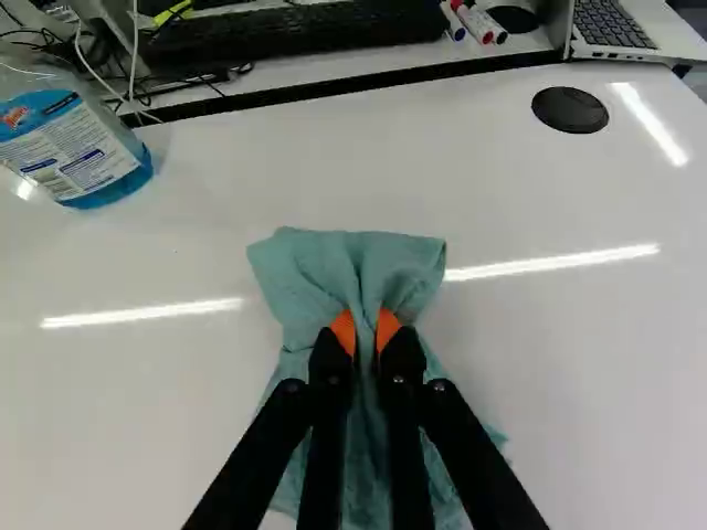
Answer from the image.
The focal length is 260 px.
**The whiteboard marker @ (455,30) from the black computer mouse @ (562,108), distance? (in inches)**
8 inches

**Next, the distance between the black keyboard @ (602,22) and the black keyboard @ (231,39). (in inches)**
21 inches

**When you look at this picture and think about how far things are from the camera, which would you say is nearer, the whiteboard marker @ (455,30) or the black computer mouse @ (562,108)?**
the black computer mouse

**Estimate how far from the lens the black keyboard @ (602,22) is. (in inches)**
14 inches

